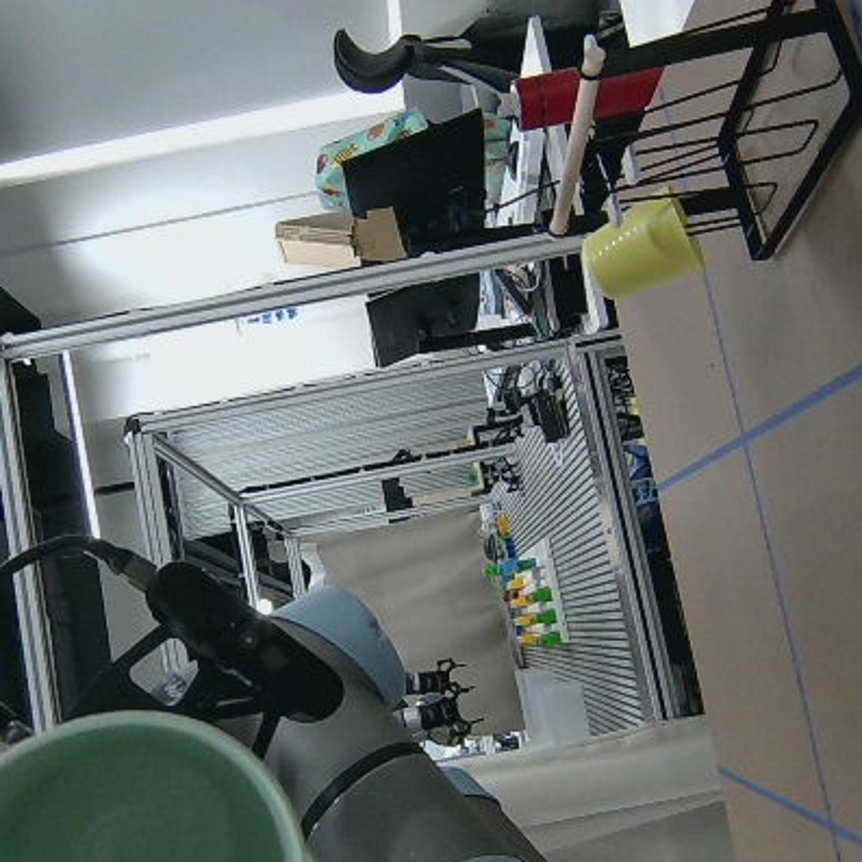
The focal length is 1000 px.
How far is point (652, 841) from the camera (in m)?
1.904
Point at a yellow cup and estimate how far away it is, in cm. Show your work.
Pixel: (643, 252)
Endpoints: (592, 269), (685, 228)
Apparent size = sqrt((685 - 592)^2 + (269 - 228)^2) = 102 px
Physical size ≈ 8.0 cm
Distance = focal length * physical size / apparent size = 1000 * 8.0 / 102 = 78.4 cm
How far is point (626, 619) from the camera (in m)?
2.069
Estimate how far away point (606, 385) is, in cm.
210.2
